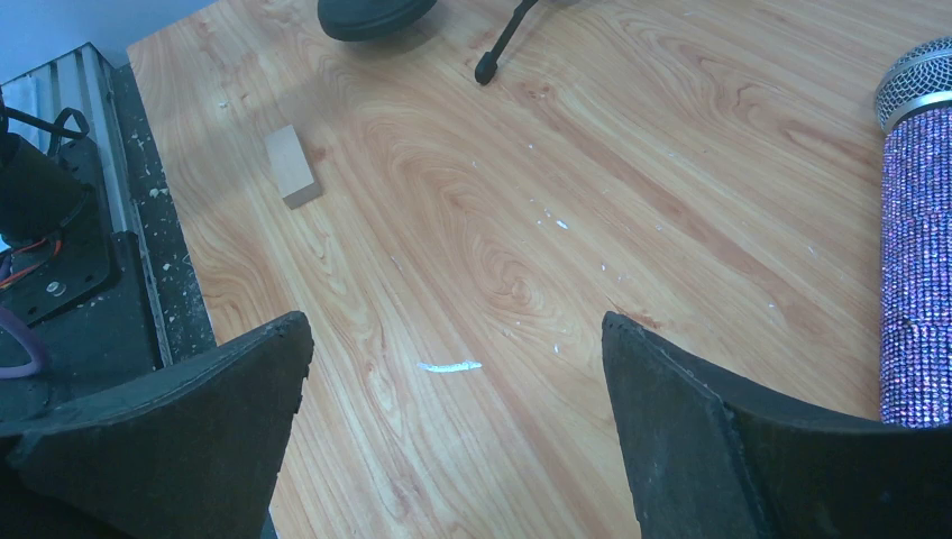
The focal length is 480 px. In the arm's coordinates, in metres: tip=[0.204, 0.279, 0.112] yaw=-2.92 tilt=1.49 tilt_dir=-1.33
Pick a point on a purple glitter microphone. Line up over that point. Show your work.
Purple glitter microphone: pixel (914, 92)
Spot straight below the gripper: (502, 423)
Error right in the picture ≈ 0.220 m
Error up in the picture ≈ 0.137 m
Picture right, in the arm's axes = (cos(yaw), sin(yaw)) = (cos(-2.92), sin(-2.92)) = (-0.976, -0.220)
Picture up, in the arm's axes = (-sin(yaw), cos(yaw)) = (0.220, -0.976)
Move = error right · picture right + error up · picture up = 0.220 · (-0.976, -0.220) + 0.137 · (0.220, -0.976) = (-0.185, -0.182) m
New position = tip + move = (0.204, 0.279) + (-0.185, -0.182) = (0.019, 0.097) m
Length of the move = √((-0.185)² + (-0.182)²) = 0.260 m
Lined up before moving (within 0.02 m)? 0.260 ≥ 0.02, so no
